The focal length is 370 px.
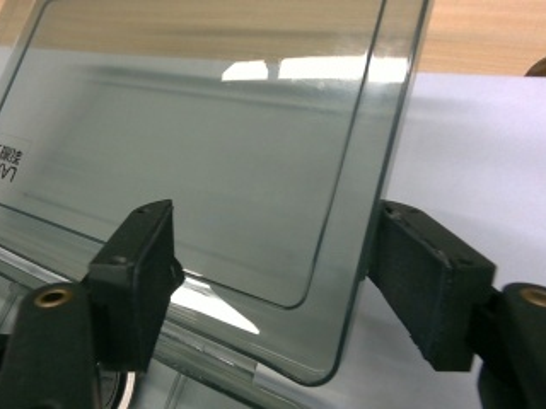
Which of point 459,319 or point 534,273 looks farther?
point 534,273

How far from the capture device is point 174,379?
130mm

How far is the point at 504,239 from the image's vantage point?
4.98 inches

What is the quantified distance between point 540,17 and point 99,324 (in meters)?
0.229

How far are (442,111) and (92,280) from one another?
14.1 cm

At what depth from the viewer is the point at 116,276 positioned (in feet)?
0.210

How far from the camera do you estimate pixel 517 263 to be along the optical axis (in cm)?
12.3

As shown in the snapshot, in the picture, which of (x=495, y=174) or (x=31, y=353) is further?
(x=495, y=174)

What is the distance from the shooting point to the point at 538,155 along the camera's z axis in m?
0.135

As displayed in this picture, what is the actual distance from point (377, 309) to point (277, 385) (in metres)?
0.042

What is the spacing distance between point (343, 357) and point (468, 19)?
180 millimetres

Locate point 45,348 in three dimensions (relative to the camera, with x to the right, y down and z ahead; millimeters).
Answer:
(-34, 21, 52)

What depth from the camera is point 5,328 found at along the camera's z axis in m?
0.157

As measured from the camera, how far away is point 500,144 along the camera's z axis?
0.140 m

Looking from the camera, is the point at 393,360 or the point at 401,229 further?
the point at 393,360

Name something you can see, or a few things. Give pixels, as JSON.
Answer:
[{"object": "lid", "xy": [188, 154]}]

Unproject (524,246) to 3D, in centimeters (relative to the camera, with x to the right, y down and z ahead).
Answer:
(8.0, 1.3, 12.4)

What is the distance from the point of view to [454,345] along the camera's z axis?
73mm
